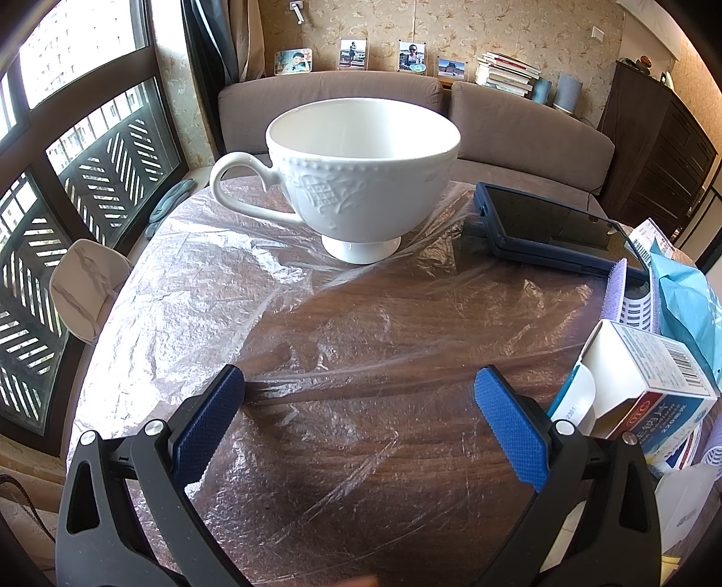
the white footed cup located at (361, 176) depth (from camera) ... 8 centimeters.
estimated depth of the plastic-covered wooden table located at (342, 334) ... 12 centimeters.
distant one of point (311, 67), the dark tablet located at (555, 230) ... Point (311, 67).
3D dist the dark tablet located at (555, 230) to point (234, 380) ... 20 centimeters.
